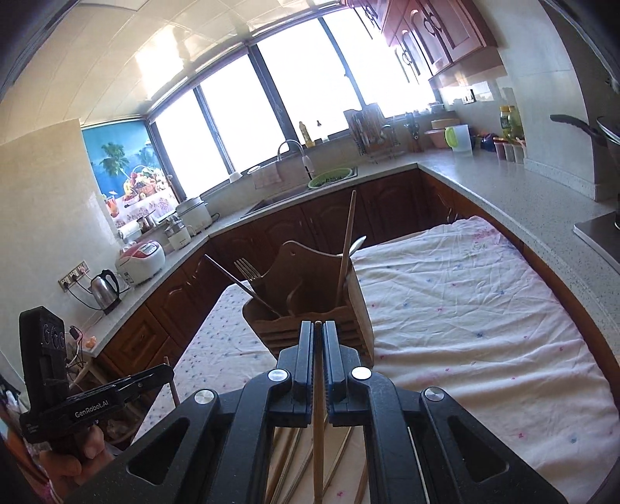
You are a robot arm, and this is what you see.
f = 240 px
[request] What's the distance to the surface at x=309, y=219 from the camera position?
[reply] roughly 1.39m
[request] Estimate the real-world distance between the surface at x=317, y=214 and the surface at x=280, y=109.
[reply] roughly 1.11m
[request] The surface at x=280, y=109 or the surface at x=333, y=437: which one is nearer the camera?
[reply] the surface at x=333, y=437
